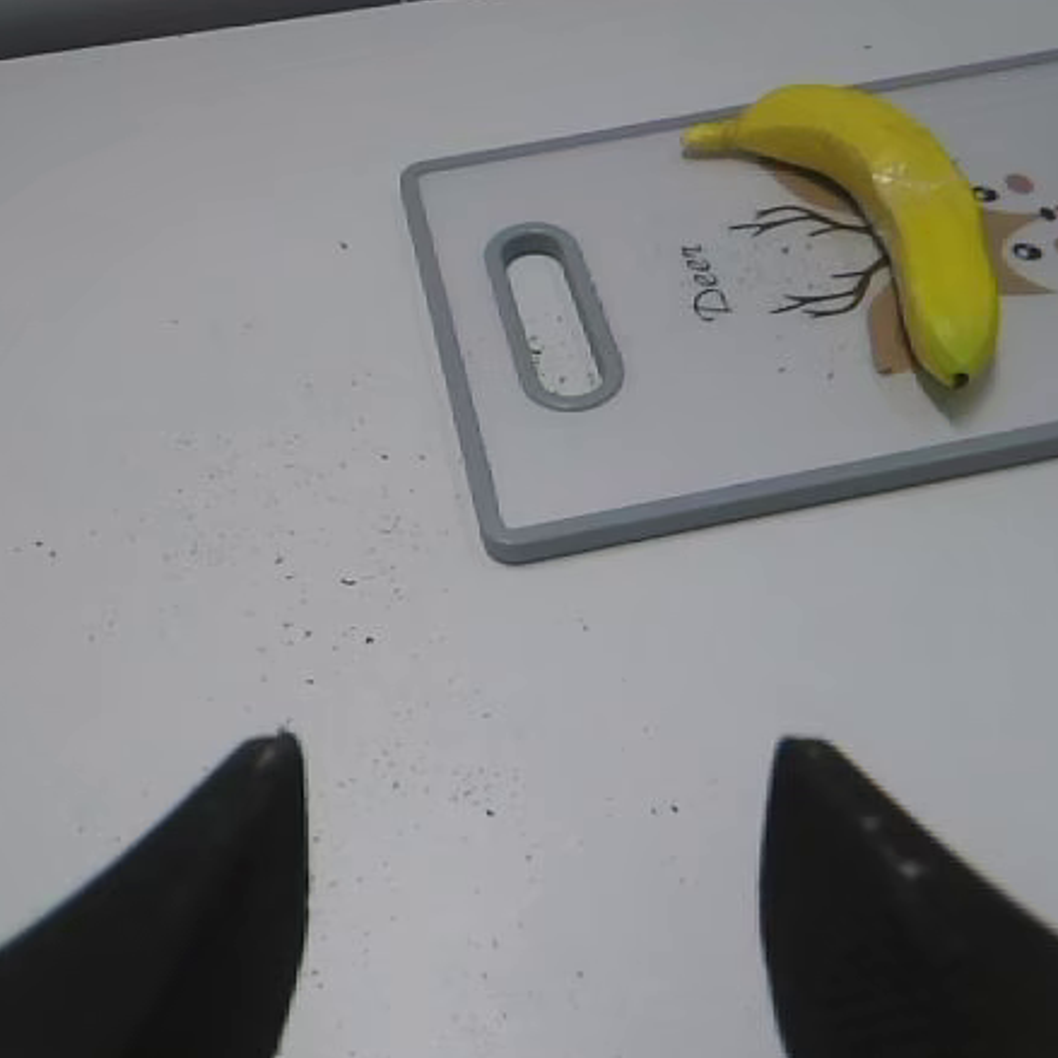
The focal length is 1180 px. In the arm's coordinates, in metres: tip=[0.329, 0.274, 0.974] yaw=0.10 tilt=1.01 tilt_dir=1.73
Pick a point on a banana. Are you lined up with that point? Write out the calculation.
Banana: pixel (847, 136)
Spot straight below the gripper: below the image
Offset right in the image: about 0.114 m
Offset up in the image: about 0.360 m
Image right, in the arm's axes = (cos(yaw), sin(yaw)) = (cos(0.10), sin(0.10)) = (0.995, 0.100)
Image up, in the arm's axes = (-sin(yaw), cos(yaw)) = (-0.100, 0.995)
Move = offset right * image right + offset up * image up = 0.114 * (0.995, 0.100) + 0.360 * (-0.100, 0.995) = (0.077, 0.370) m
New position = tip + move = (0.329, 0.274) + (0.077, 0.370) = (0.406, 0.644) m
Length of the move = sqrt(0.077^2 + 0.370^2) = 0.378 m
Lined up (within 0.02 m)? 0.378 >= 0.02, so no
